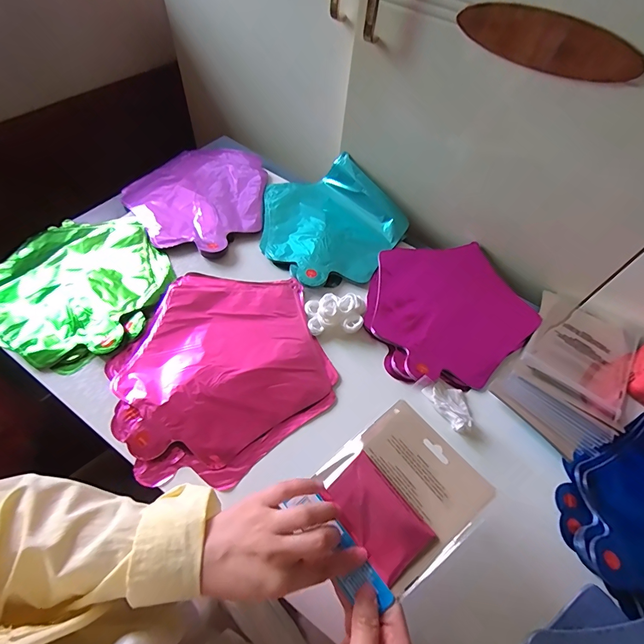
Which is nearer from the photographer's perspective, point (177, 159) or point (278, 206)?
point (278, 206)

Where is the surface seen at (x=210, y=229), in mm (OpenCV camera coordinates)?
(-173, -143, 565)

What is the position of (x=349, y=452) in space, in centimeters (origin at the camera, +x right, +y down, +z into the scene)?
(2.7, 12.4, 34.7)

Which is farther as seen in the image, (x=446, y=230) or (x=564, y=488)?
(x=446, y=230)

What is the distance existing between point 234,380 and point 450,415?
0.26 meters

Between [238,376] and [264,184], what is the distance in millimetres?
382

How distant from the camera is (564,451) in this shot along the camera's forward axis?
0.43 meters

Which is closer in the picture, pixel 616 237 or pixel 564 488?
pixel 564 488

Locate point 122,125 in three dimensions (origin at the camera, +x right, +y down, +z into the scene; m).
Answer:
(-0.488, -0.482, 0.892)

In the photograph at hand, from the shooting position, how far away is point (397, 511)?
1.027 ft

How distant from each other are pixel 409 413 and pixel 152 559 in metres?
0.25

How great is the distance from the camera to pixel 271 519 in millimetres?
286

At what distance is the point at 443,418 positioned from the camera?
1.446ft

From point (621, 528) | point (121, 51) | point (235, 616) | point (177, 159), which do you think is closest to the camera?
point (621, 528)

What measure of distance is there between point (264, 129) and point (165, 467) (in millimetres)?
1164

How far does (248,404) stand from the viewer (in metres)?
0.42

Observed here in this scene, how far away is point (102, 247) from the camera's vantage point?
52.8 centimetres

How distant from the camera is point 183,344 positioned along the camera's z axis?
44.8 centimetres

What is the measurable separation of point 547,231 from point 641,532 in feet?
1.50

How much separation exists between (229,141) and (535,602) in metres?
0.85

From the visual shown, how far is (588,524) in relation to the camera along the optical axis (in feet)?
1.27

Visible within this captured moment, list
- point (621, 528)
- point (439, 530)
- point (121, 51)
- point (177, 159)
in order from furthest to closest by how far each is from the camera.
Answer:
point (121, 51) → point (177, 159) → point (621, 528) → point (439, 530)

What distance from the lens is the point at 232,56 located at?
1.01 meters
